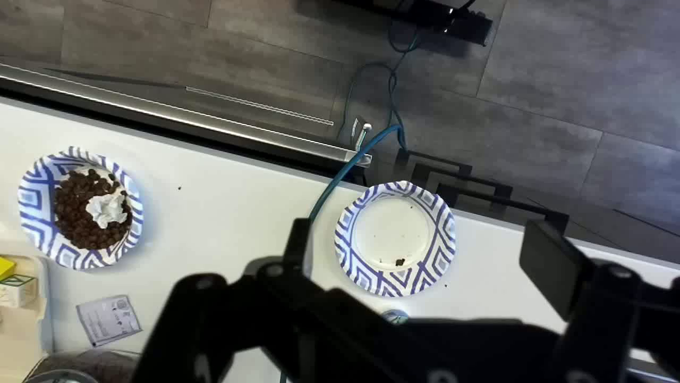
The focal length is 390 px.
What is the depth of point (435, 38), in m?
1.286
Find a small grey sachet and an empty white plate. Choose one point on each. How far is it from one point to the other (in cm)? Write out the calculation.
Small grey sachet: at (109, 319), depth ≈ 54.5 cm
Empty white plate: at (390, 229), depth ≈ 51.4 cm
Difference across the image ≈ 41.0 cm
Depth difference = 54.5 - 51.4 = 3.1 cm
Distance = √(difference across the image² + depth difference²) = √(41.0² + 3.1²) = 41.1 cm
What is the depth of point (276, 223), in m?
0.512
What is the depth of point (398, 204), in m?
0.505
